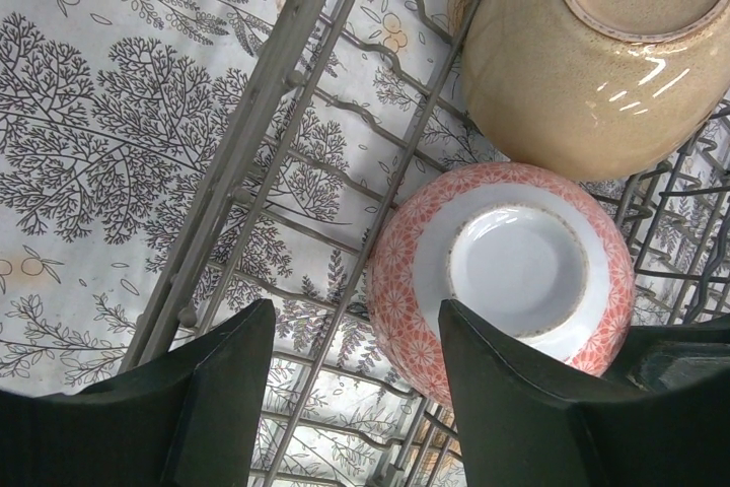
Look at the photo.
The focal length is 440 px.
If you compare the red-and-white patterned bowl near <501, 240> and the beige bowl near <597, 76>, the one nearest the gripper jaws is the red-and-white patterned bowl.
